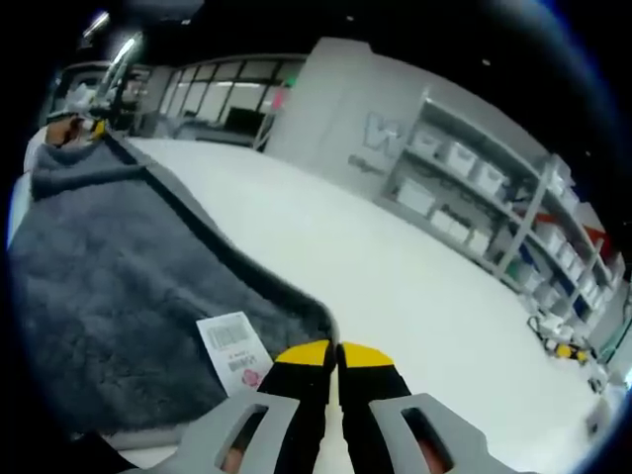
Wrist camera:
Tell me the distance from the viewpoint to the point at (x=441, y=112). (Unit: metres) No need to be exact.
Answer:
1.48 m.
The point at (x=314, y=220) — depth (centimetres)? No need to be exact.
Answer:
Depth: 37 cm.
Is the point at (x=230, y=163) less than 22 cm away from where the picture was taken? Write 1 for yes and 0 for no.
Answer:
0
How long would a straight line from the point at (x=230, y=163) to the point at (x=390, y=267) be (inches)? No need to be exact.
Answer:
About 20 in apart.
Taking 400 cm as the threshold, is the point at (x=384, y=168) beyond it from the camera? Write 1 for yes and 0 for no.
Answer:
0
